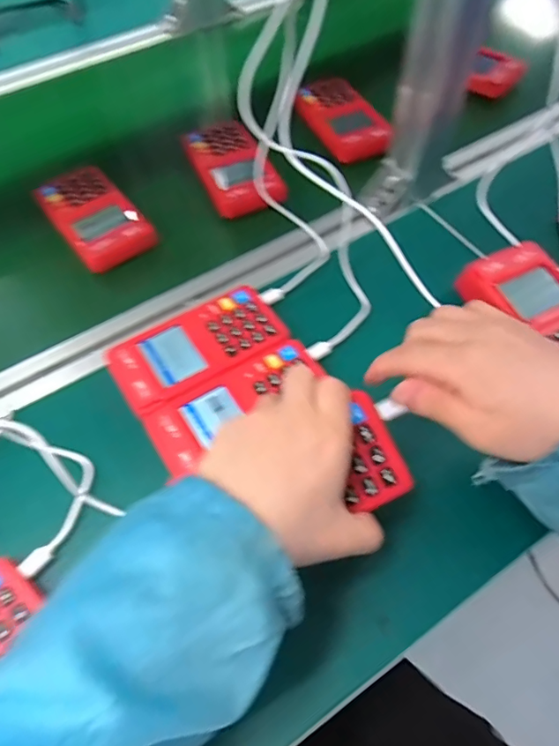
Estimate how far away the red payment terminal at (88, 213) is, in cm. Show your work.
Edges: (62, 174), (129, 259)
Real span ~ 10.6 cm
Apparent span = sqrt((129 - 62)**2 + (259 - 174)**2) = 108 px
Focal length ~ 500 px
Distance = focal length * real span / apparent span = 500 * 10.6 / 108 = 49.1 cm
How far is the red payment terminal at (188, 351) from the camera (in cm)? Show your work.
Edges: (118, 386), (269, 306)
Real span ~ 13.8 cm
Apparent span = sqrt((269 - 118)**2 + (386 - 306)**2) = 171 px
Distance = focal length * real span / apparent span = 500 * 13.8 / 171 = 40.4 cm
